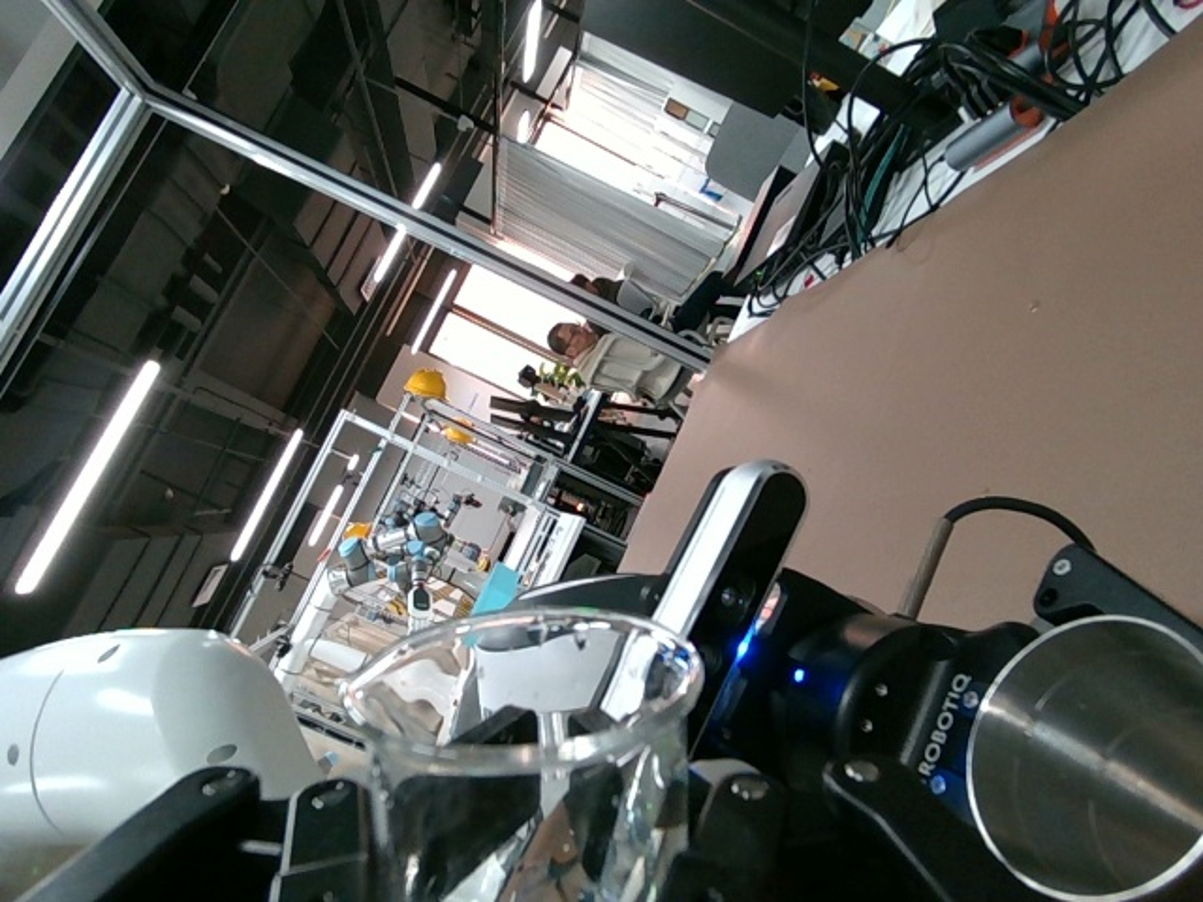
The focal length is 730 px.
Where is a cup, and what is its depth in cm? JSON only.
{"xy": [523, 731], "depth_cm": 12.9}
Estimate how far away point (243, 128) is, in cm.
128.1
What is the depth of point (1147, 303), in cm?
38.6
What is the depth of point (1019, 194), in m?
0.568
